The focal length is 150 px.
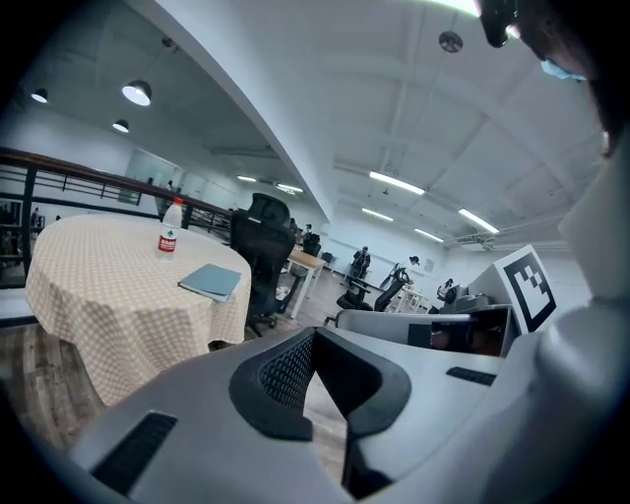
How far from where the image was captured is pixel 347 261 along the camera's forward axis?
206.74 inches

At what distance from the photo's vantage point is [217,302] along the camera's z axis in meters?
0.376

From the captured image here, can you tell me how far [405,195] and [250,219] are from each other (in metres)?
4.642

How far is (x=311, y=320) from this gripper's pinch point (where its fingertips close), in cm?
195.6

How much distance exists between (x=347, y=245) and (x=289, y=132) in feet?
13.507

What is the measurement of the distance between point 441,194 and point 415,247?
225.9 cm

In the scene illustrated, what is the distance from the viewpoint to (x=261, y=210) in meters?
0.809

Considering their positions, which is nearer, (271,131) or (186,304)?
(186,304)

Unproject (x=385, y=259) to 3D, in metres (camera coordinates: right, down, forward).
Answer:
(2.568, 0.228, 5.060)

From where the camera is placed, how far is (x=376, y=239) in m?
5.165

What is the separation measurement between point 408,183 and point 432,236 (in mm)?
3293

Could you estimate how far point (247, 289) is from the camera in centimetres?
62.1

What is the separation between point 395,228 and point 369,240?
3.623ft

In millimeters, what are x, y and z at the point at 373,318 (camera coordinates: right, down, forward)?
(44, 48, 100)

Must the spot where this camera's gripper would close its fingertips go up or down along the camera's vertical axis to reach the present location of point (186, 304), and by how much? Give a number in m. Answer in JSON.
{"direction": "down", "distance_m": 0.072}

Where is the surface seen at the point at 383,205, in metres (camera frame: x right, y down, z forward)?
(2.577, -1.788, 5.105)

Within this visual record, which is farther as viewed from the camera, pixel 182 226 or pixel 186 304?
pixel 182 226

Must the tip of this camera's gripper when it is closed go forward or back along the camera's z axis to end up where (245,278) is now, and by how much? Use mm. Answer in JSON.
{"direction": "forward", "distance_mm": 477}

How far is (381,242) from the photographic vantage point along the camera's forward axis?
5135 mm

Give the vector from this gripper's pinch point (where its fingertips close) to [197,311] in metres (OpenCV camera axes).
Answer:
(-0.306, 0.096, 0.197)

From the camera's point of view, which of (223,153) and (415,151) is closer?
(415,151)

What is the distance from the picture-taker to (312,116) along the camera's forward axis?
2017 mm

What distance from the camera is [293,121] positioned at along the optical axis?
1.743 m

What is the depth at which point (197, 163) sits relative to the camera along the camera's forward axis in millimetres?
4085

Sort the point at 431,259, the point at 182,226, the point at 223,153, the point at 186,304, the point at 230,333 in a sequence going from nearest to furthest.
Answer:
the point at 186,304, the point at 230,333, the point at 182,226, the point at 223,153, the point at 431,259

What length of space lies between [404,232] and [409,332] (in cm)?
599.3

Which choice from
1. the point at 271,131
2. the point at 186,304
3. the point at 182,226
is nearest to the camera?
the point at 186,304
